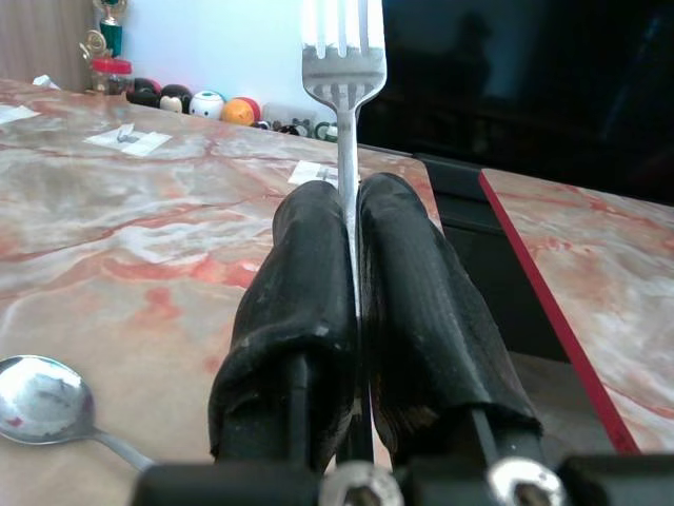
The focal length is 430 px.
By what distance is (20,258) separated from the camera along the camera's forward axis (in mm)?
333

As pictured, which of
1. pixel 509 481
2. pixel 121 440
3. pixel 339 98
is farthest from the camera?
pixel 121 440

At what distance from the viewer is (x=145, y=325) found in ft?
0.96

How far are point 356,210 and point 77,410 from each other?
0.661ft

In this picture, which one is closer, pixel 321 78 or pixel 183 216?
pixel 321 78

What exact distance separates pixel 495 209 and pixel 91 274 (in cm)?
55.1

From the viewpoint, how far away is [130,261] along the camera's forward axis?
354 mm

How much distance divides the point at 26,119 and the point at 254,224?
1.456ft

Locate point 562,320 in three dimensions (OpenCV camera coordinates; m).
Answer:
(0.210, 0.070, 0.380)

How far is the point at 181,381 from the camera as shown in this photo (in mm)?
255

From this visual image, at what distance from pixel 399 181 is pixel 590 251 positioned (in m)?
0.52

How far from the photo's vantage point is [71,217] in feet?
1.32

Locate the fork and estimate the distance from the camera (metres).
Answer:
[343, 63], 0.117 metres

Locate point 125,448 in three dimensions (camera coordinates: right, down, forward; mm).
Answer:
(-105, 104, 212)

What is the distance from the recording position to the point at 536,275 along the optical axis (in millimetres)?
455

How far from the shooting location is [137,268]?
347 mm

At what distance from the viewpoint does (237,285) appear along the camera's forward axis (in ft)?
1.15

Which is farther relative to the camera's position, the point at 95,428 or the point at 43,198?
the point at 43,198
